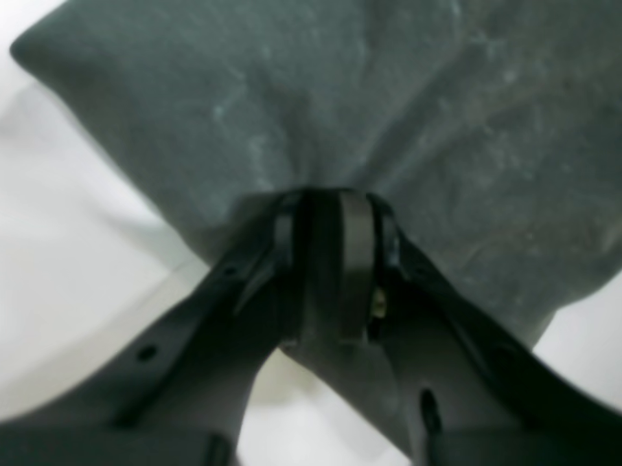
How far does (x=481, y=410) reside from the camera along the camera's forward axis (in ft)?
0.181

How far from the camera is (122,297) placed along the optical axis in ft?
0.360

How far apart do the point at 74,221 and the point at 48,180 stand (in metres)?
0.013

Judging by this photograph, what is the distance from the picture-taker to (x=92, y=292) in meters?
0.108

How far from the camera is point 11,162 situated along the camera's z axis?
103 mm

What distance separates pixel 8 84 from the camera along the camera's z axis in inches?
3.93

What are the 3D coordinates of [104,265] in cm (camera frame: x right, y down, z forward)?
(-6.1, 1.0, 10.8)

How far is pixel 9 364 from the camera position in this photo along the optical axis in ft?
0.352

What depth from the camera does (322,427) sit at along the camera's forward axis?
0.123 m

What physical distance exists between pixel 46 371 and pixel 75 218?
0.047 m

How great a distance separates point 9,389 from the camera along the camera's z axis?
0.356 ft

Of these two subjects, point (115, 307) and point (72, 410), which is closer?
point (72, 410)

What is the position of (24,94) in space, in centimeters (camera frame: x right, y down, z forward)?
(-7.8, -3.8, 10.1)

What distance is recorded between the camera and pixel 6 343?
106mm

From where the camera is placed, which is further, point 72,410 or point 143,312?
point 143,312

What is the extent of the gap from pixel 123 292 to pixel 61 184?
0.117 feet

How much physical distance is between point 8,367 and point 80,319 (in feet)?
0.082

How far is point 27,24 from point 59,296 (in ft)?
0.248

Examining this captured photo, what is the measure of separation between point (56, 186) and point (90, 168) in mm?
11

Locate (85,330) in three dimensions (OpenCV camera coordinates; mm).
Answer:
(-67, 29, 108)
